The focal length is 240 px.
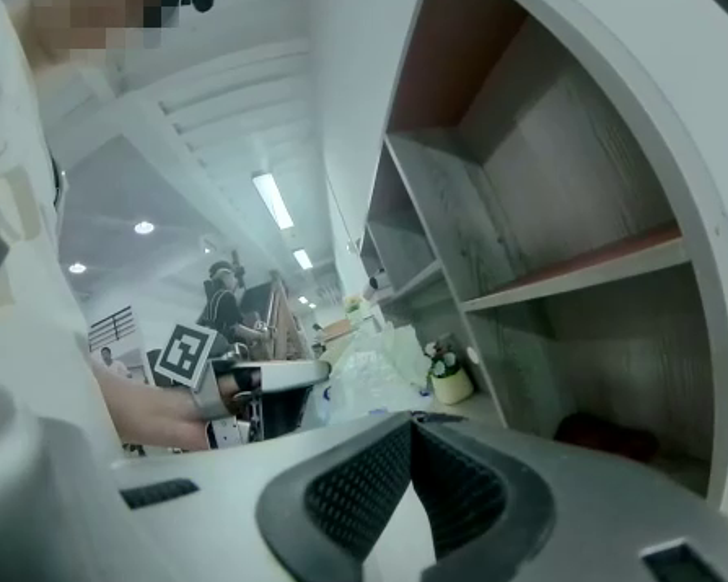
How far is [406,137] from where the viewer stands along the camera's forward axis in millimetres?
328

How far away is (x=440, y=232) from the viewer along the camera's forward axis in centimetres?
30.7

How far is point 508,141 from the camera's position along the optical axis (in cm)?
26.0

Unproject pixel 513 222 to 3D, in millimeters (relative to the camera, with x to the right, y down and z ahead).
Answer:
(217, -102, 309)

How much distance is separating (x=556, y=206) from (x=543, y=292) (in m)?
0.168

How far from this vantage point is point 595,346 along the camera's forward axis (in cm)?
22.7

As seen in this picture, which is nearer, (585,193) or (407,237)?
(585,193)

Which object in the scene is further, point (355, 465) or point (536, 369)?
point (536, 369)

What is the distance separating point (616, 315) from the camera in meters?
0.190

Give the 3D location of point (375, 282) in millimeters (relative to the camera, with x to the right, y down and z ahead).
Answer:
(31, -23, 689)

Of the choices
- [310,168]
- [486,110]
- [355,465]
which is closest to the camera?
[355,465]

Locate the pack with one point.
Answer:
(364,375)

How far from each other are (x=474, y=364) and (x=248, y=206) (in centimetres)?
302.1

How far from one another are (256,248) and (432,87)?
3.842 m

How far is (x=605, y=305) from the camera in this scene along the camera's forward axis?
0.202m

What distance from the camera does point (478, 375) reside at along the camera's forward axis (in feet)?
1.971

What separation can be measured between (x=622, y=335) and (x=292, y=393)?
0.403 m

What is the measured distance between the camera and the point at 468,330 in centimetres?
28.9
